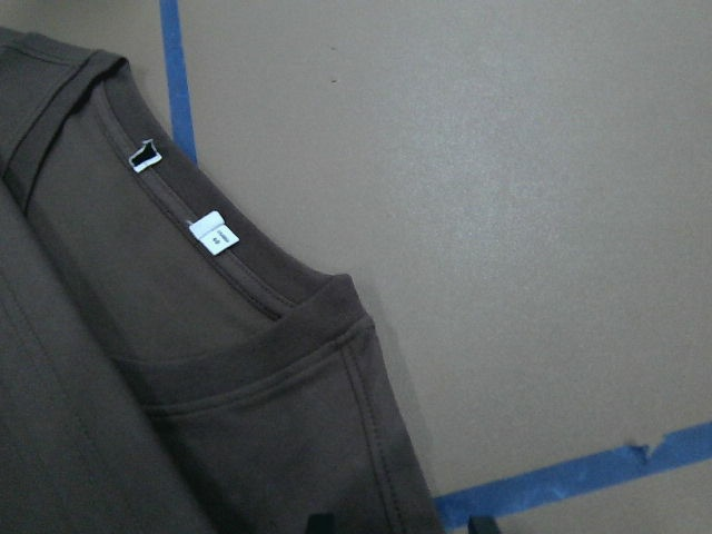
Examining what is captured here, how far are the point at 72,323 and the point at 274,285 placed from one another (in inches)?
3.18

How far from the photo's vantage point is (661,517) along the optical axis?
0.150m

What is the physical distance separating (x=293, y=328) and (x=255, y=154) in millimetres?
88

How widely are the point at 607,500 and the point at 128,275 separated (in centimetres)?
19.0

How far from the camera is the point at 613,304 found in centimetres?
18.0

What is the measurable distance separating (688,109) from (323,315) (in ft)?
0.564

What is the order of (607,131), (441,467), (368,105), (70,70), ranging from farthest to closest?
(70,70)
(368,105)
(607,131)
(441,467)

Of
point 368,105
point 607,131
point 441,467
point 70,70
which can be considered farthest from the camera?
point 70,70

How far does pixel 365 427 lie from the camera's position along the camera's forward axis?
0.172m

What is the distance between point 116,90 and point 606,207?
232 millimetres

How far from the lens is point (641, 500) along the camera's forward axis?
153mm

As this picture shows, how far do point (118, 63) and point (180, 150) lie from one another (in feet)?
0.229

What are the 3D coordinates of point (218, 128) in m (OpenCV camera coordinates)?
(-0.065, -0.064, 0.240)

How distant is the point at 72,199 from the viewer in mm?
231

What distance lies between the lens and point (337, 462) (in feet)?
0.553

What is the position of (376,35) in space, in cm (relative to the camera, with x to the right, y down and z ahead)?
(0.9, -11.3, 25.2)

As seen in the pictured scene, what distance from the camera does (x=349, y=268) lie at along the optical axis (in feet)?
0.658

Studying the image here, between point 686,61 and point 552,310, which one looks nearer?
point 552,310

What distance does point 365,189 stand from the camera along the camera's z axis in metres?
0.215

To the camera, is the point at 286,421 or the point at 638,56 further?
the point at 638,56

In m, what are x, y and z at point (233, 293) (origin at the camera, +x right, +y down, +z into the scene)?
(-0.048, 0.011, 0.200)

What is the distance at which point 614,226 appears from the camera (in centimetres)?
19.3
